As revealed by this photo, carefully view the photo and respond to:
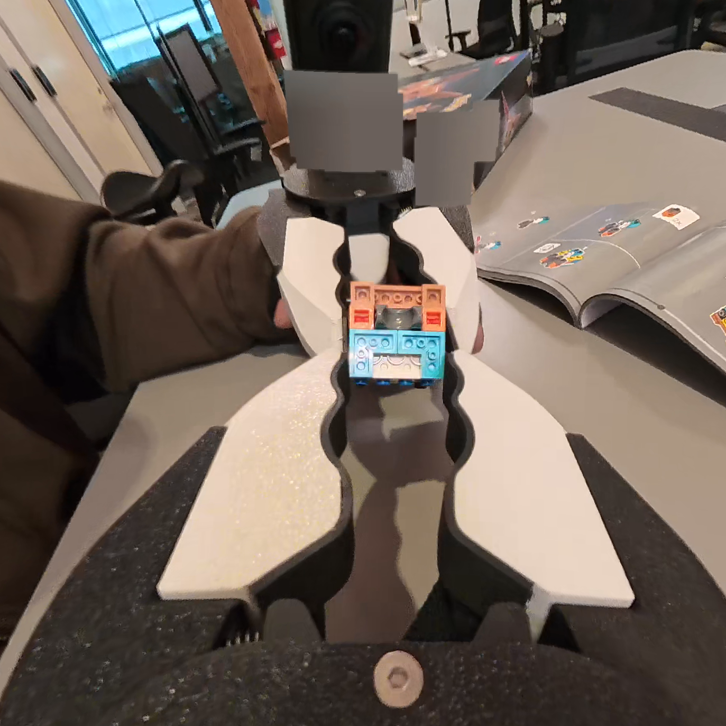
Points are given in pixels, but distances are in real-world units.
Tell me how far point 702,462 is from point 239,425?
196 millimetres

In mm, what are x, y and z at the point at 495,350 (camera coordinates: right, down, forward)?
(88, -7, 270)

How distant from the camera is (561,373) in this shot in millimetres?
239

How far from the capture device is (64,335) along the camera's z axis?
0.361 m

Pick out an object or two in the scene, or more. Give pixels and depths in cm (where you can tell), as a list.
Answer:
- open instruction booklet [715,314]: 19.7 cm
- model [396,341]: 13.9 cm
- lego box [468,94]

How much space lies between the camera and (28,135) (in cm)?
269.4

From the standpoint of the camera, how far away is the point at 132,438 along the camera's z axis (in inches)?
12.49

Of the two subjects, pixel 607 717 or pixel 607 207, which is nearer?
pixel 607 717

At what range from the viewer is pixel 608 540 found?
0.218 feet

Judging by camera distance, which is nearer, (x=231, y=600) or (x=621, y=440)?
(x=231, y=600)

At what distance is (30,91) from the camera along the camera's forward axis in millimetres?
2682

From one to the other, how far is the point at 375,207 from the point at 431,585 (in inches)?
7.00

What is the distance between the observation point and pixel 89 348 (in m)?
0.370

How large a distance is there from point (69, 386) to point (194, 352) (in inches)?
5.14

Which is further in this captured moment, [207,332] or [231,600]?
[207,332]

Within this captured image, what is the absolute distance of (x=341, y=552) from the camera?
0.240ft

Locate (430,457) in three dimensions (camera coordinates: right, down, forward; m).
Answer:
(0.037, 0.051, 0.223)

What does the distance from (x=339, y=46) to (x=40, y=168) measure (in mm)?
3248
